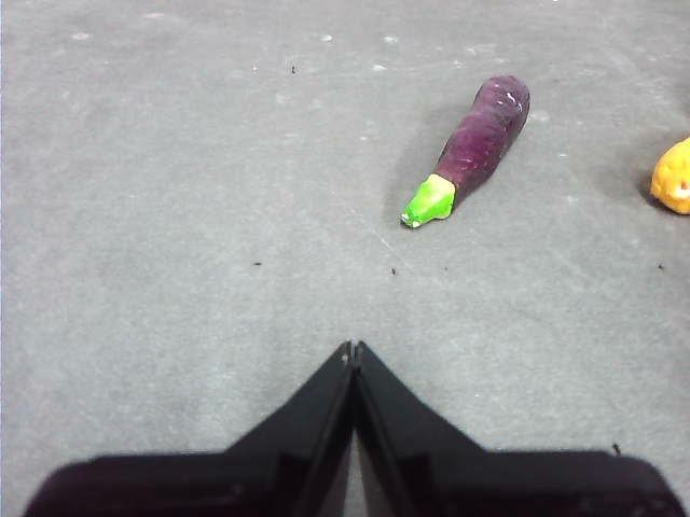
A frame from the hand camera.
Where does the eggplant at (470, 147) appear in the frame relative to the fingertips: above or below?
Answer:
In the frame, the eggplant at (470, 147) is above the fingertips.
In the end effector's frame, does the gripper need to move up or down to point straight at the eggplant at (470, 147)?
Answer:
It's up.
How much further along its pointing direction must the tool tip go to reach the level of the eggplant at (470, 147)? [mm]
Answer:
About 190mm, forward only.
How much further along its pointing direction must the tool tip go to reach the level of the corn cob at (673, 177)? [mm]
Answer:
About 177mm, forward only.
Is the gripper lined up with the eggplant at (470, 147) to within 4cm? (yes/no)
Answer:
No.
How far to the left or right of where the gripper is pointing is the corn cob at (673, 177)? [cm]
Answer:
That's 19.1cm right.
